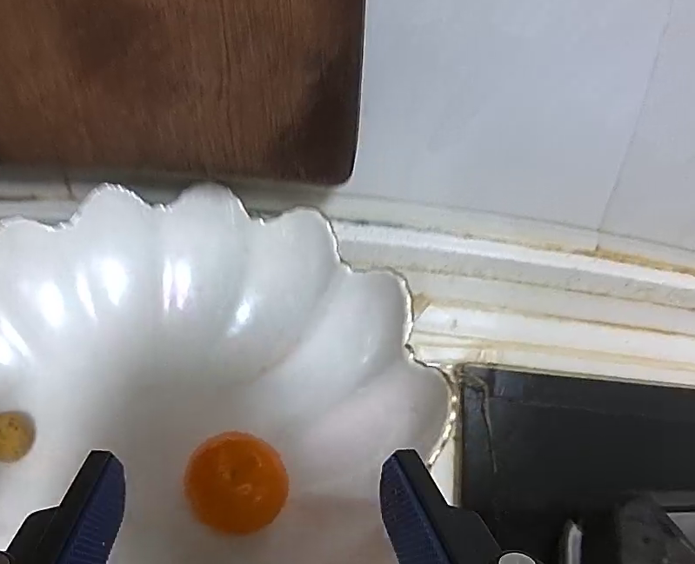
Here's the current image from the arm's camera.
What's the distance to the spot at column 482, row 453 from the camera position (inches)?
Its depth is about 10.3 inches.

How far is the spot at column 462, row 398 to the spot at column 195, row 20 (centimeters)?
~22.9 centimeters

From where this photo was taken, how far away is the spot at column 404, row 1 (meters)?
Somewhere near 0.221 meters.

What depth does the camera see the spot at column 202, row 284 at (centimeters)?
Roughly 30.0 centimeters.

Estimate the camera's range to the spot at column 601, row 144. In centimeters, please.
26.1 centimeters from the camera.

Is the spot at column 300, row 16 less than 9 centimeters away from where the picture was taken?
no

